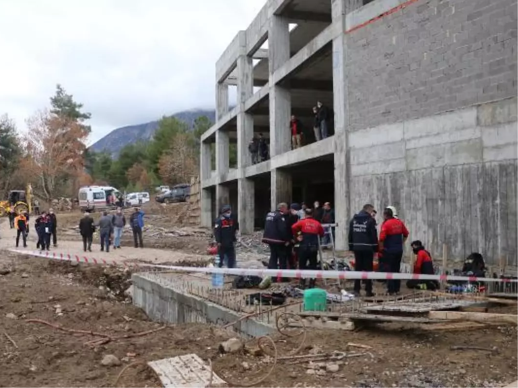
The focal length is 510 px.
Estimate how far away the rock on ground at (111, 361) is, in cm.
542.2
